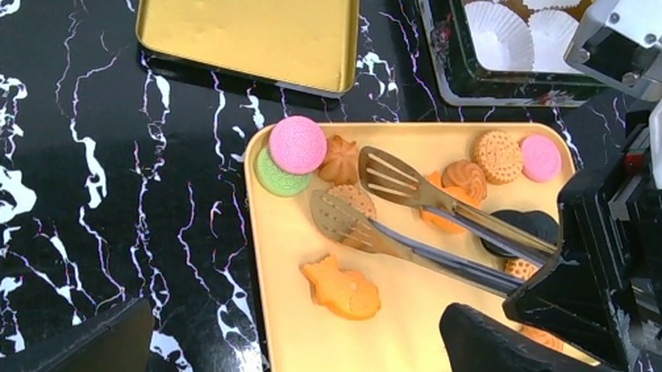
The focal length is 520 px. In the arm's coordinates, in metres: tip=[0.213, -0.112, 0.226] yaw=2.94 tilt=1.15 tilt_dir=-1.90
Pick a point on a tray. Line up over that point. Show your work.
Tray: pixel (259, 4)
Where the gripper would land: (210, 358)
Error right in the image ≈ 0.022 m
Error up in the image ≈ 0.290 m
Image right, in the arm's axes = (cos(yaw), sin(yaw)) = (cos(2.94), sin(2.94)) = (-0.980, 0.200)
Image up, in the arm's axes = (-sin(yaw), cos(yaw)) = (-0.200, -0.980)
Move = error right * image right + error up * image up = 0.022 * (-0.980, 0.200) + 0.290 * (-0.200, -0.980) = (-0.080, -0.280) m
Goal = tip + move = (0.213, -0.112) + (-0.080, -0.280) = (0.133, -0.392) m
Distance to move = sqrt((-0.080)^2 + (-0.280)^2) = 0.291 m
Lined up before moving (within 0.02 m)? 0.291 >= 0.02, so no
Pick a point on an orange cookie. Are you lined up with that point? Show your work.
Orange cookie: pixel (496, 154)
Where the gripper would land: (210, 358)
Error right in the image ≈ 0.235 m
Error up in the image ≈ 0.181 m
Image right, in the arm's axes = (cos(yaw), sin(yaw)) = (cos(2.94), sin(2.94)) = (-0.980, 0.200)
Image up, in the arm's axes = (-sin(yaw), cos(yaw)) = (-0.200, -0.980)
Move = error right * image right + error up * image up = 0.235 * (-0.980, 0.200) + 0.181 * (-0.200, -0.980) = (-0.266, -0.130) m
Goal = tip + move = (0.213, -0.112) + (-0.266, -0.130) = (-0.053, -0.242) m
Distance to move = sqrt((-0.266)^2 + (-0.130)^2) = 0.296 m
Lined up (within 0.02 m)? 0.296 >= 0.02, so no
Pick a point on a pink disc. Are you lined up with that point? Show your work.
Pink disc: pixel (298, 141)
Where the gripper would land: (210, 358)
Error right in the image ≈ 0.053 m
Error up in the image ≈ 0.161 m
Image right, in the arm's axes = (cos(yaw), sin(yaw)) = (cos(2.94), sin(2.94)) = (-0.980, 0.200)
Image up, in the arm's axes = (-sin(yaw), cos(yaw)) = (-0.200, -0.980)
Move = error right * image right + error up * image up = 0.053 * (-0.980, 0.200) + 0.161 * (-0.200, -0.980) = (-0.084, -0.147) m
Goal = tip + move = (0.213, -0.112) + (-0.084, -0.147) = (0.129, -0.259) m
Distance to move = sqrt((-0.084)^2 + (-0.147)^2) = 0.169 m
Lined up (within 0.02 m)? 0.169 >= 0.02, so no
